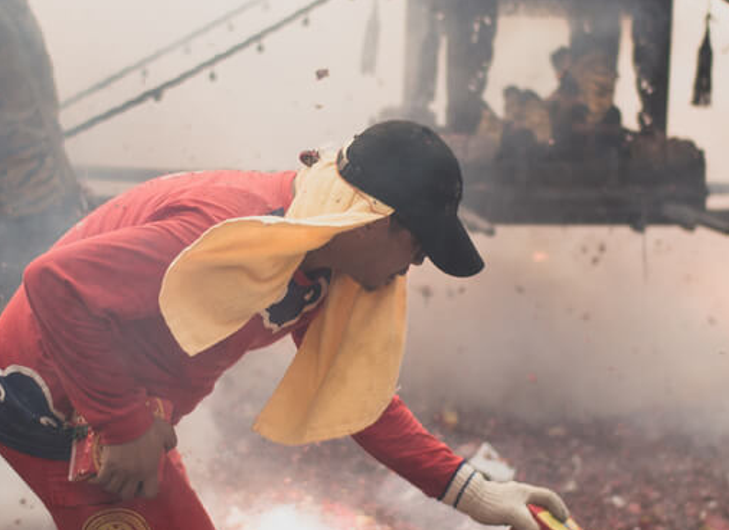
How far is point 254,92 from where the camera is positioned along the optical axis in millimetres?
8224

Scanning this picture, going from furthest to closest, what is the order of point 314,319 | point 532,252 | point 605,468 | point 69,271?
point 532,252 > point 605,468 > point 314,319 > point 69,271

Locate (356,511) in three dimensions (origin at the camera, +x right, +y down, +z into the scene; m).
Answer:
(-0.04, 1.17, 5.36)

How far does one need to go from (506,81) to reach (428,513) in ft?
8.77

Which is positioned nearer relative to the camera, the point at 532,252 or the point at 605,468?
the point at 605,468

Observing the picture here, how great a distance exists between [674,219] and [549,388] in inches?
52.1

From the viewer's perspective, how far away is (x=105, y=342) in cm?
238

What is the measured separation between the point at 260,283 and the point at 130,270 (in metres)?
0.28

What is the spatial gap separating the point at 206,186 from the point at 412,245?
0.50 meters

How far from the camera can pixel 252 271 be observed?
2.36 m

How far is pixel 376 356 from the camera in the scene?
2.72 metres

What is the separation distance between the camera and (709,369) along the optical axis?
6.97 metres

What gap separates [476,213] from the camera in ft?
19.3

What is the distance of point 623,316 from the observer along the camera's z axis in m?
7.43

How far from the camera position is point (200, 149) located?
7.77 m

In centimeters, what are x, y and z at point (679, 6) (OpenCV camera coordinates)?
(363, -299, 1323)

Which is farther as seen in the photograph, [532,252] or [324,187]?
[532,252]

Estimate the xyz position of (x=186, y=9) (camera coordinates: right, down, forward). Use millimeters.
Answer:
(-1383, -1986, 8719)

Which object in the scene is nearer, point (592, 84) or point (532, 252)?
point (592, 84)

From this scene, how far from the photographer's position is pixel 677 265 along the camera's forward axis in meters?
8.22

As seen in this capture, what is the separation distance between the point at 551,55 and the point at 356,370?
13.2 ft

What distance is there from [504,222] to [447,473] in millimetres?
3168

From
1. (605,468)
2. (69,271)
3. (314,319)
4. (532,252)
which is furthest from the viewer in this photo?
(532,252)
